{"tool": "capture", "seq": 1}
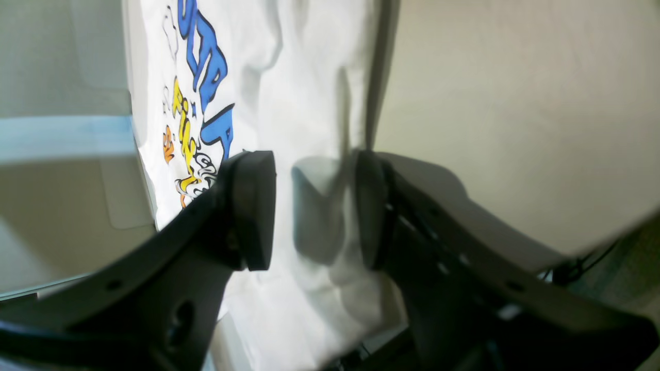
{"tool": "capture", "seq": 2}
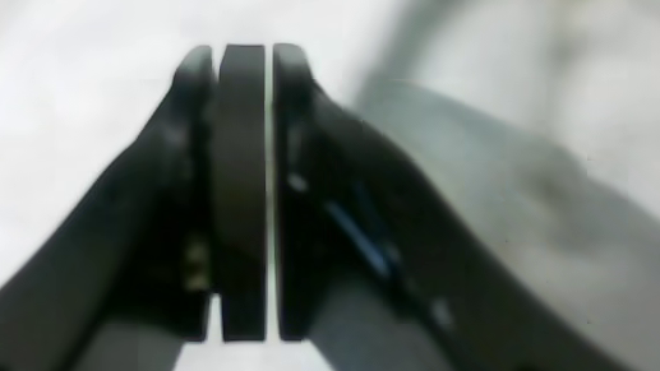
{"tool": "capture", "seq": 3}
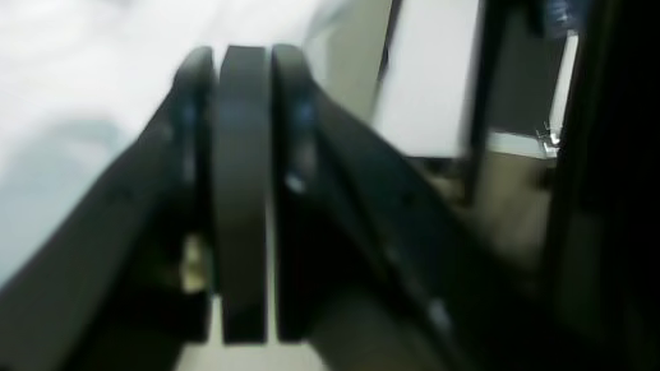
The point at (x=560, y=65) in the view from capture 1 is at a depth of 67 millimetres.
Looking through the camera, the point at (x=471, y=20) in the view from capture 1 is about 78 millimetres away.
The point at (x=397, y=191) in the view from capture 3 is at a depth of 84 millimetres.
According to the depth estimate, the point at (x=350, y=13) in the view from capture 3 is 314 millimetres from the camera.
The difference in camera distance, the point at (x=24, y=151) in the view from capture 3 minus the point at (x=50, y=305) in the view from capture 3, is 173 millimetres.
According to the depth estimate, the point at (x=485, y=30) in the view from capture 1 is 76 millimetres from the camera.
